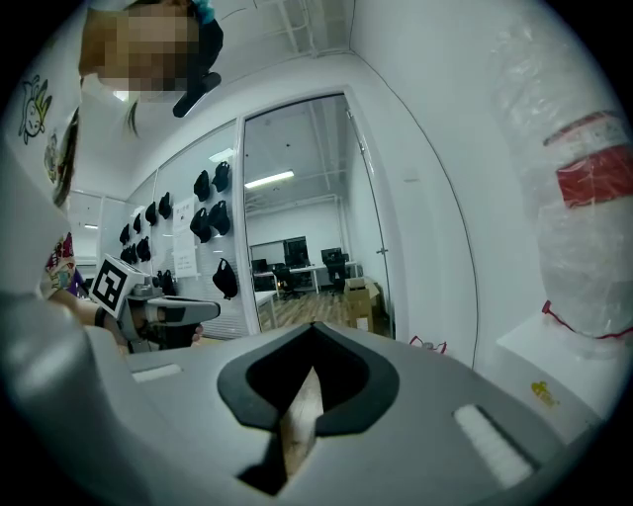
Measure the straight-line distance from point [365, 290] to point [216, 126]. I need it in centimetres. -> 223.5 cm
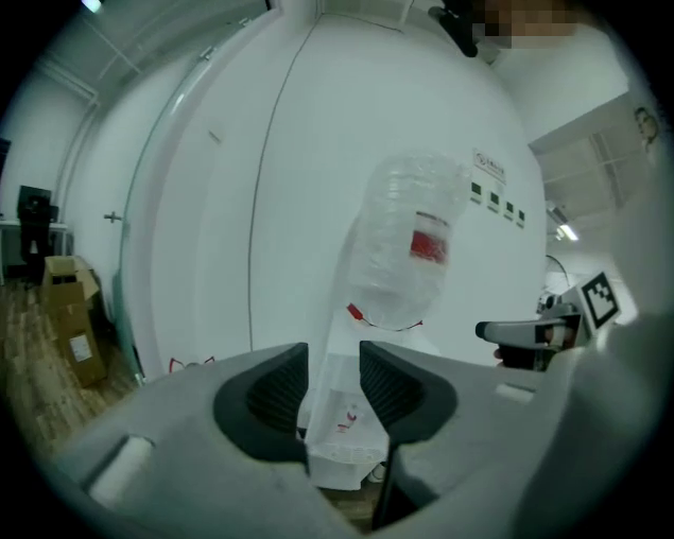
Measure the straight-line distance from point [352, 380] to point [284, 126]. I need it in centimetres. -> 91.8 cm
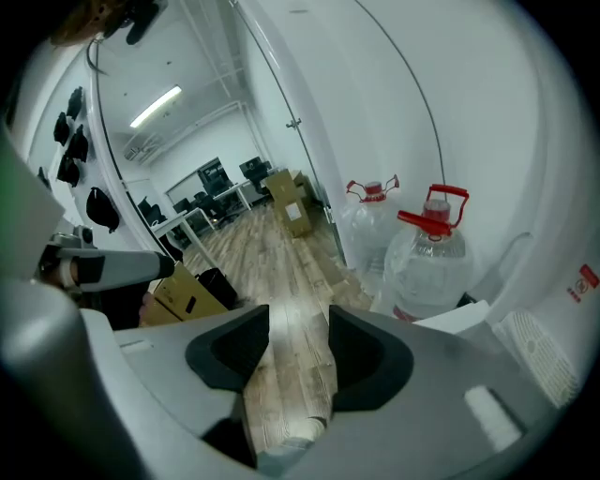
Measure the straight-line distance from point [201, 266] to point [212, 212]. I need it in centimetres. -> 187.2 cm
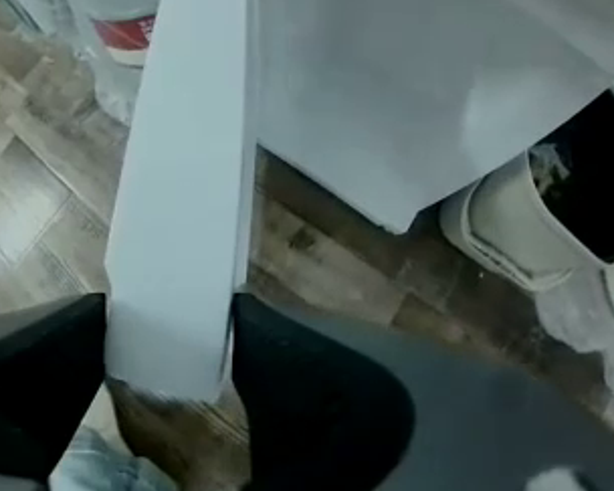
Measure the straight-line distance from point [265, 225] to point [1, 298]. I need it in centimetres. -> 52.4 cm
